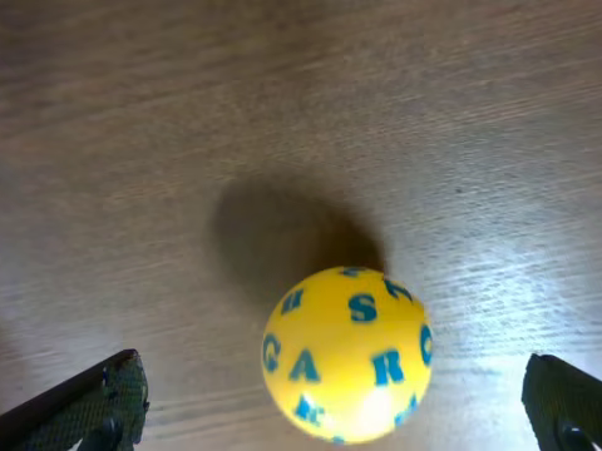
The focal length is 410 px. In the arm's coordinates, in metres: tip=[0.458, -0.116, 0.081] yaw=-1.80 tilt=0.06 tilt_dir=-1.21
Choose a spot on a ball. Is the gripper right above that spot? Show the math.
Ball: pixel (348, 340)
Where the gripper would land: (330, 226)
Offset right in the image ≈ 0.004 m
Offset up in the image ≈ -0.018 m
Image right, in the arm's axes = (cos(yaw), sin(yaw)) = (cos(-1.80), sin(-1.80)) = (-0.227, -0.974)
Image up, in the arm's axes = (-sin(yaw), cos(yaw)) = (0.974, -0.227)
Move = offset right × image right + offset up × image up = 0.004 × (-0.227, -0.974) + (-0.018) × (0.974, -0.227) = (-0.018, 0.000) m
Target = tip + move = (0.458, -0.116) + (-0.018, 0.000) = (0.440, -0.116) m
Distance to move = √((-0.018)² + 0.000²) = 0.018 m
Lined up (within 0.02 m)? 0.018 < 0.02, so yes
